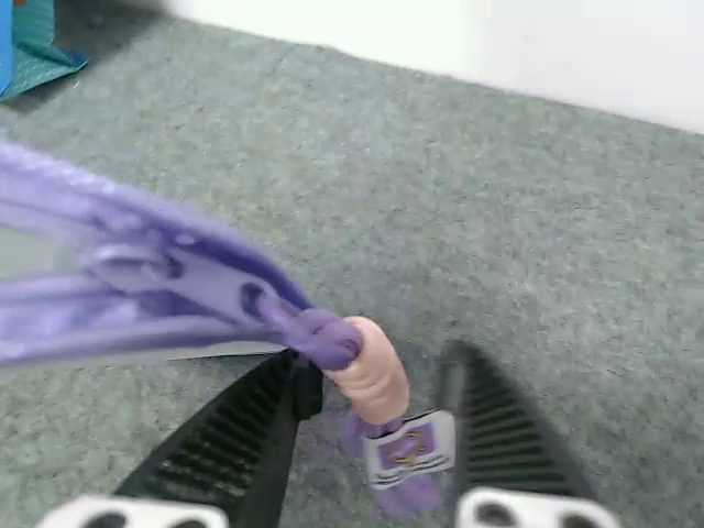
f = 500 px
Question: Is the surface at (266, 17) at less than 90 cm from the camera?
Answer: yes

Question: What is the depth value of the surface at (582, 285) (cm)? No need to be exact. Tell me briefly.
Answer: 27 cm, roughly.

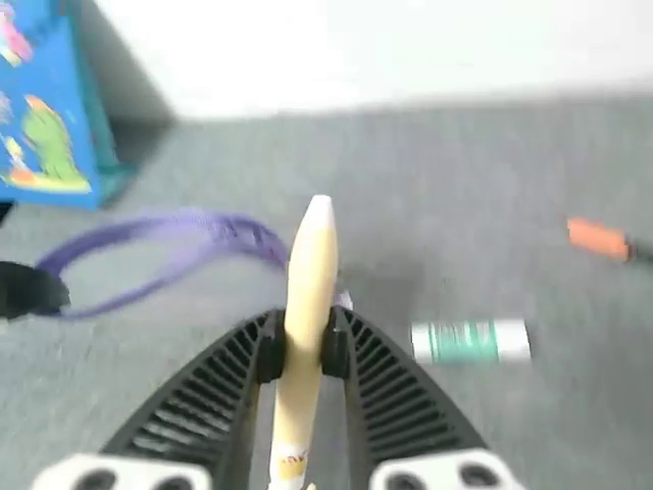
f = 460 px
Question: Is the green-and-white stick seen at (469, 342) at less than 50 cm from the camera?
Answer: yes

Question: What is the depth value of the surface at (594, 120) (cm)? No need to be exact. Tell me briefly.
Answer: 41 cm, roughly.

